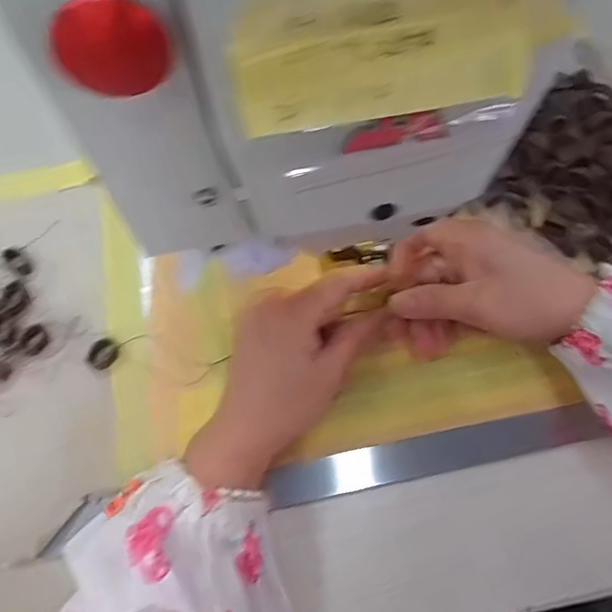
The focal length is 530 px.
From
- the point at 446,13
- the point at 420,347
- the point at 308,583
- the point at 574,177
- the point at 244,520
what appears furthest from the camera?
the point at 574,177

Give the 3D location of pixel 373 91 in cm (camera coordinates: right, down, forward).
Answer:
(1.9, -6.0, 15.0)

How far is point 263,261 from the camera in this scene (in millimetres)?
269

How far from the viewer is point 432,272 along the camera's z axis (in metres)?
0.323

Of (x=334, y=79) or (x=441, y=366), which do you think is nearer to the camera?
(x=334, y=79)

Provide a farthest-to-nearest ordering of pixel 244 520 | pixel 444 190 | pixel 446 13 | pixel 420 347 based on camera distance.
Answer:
pixel 420 347 > pixel 244 520 > pixel 444 190 > pixel 446 13

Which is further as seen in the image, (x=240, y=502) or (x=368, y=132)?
(x=240, y=502)

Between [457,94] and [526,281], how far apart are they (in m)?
0.157

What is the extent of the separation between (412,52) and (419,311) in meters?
0.183

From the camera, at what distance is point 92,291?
0.362 meters

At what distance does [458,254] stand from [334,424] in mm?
123

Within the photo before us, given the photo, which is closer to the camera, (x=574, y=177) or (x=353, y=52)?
(x=353, y=52)

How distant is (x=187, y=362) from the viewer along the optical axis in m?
0.340

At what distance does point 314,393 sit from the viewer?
0.286 metres

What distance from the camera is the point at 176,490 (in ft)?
0.833

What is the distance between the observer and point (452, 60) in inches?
5.82

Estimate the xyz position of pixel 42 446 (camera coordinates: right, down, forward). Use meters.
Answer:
(-0.157, 0.084, 0.319)

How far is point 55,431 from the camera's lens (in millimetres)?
323

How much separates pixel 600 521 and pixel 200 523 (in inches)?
8.82

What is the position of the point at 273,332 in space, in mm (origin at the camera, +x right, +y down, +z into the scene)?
(-17, 14, 283)

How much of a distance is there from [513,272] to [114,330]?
244mm

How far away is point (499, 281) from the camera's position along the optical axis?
29.0 centimetres

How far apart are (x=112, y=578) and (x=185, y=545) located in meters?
0.032
